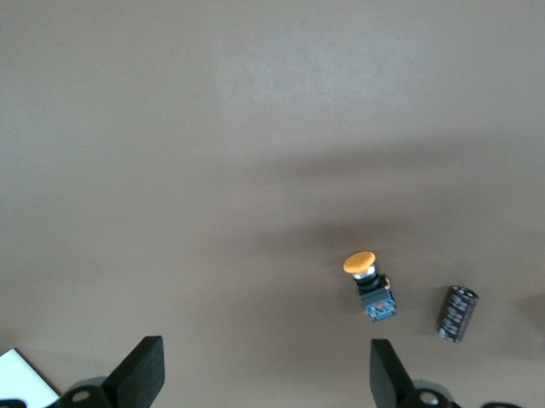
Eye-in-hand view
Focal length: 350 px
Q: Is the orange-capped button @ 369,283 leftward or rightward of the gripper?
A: Confirmed: right.
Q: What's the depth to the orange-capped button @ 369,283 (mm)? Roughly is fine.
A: That's 408mm.
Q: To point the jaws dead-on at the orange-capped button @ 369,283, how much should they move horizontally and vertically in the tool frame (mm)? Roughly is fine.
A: You'd move 102mm right and 43mm down.
